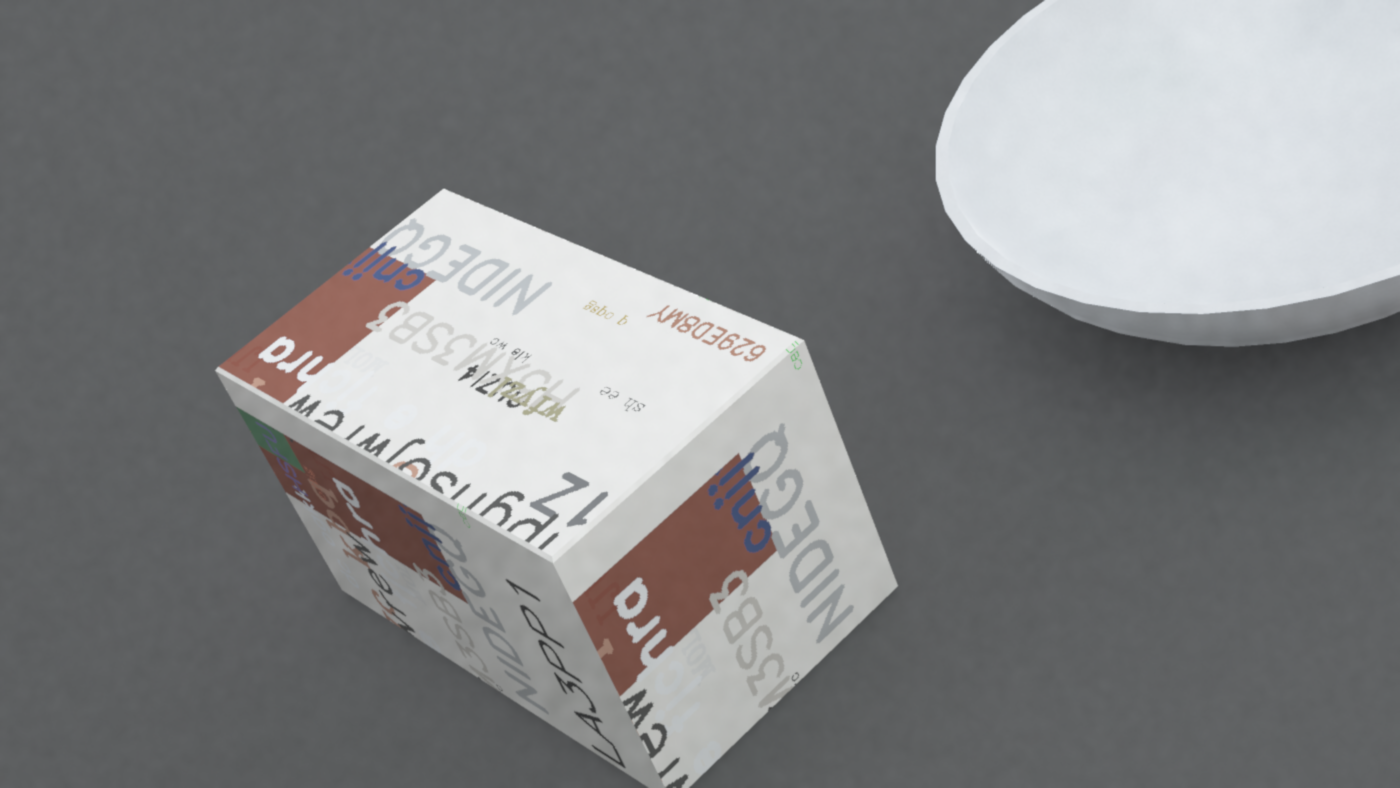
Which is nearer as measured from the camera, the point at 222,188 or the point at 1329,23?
the point at 1329,23

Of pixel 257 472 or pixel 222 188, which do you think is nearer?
pixel 257 472

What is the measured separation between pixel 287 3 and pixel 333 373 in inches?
13.28

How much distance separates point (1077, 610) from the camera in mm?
521

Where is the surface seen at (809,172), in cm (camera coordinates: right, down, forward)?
(2.9, -6.0, 67.3)

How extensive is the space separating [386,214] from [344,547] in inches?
6.86

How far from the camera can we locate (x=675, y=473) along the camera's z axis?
1.598 ft

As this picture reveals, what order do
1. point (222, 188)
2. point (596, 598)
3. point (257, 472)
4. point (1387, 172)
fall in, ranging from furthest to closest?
1. point (222, 188)
2. point (257, 472)
3. point (1387, 172)
4. point (596, 598)

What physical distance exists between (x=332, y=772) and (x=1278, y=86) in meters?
0.285

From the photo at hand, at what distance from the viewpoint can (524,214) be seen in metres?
0.703

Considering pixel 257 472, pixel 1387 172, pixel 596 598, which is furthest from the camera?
pixel 257 472

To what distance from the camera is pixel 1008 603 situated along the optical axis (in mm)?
529

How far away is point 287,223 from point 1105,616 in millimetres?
318

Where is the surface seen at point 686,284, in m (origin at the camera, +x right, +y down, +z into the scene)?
(-0.004, -0.029, 0.653)

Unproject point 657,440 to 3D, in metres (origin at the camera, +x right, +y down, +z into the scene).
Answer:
(-0.008, 0.009, 0.489)

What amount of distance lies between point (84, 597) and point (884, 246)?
221 mm

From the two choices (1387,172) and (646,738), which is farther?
(1387,172)

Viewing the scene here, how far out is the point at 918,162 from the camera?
0.661m

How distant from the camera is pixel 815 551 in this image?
1.710 ft

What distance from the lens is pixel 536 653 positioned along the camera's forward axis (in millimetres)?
518

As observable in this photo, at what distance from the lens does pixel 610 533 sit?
18.91 inches

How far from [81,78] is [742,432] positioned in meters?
0.436

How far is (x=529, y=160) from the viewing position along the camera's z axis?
723 mm
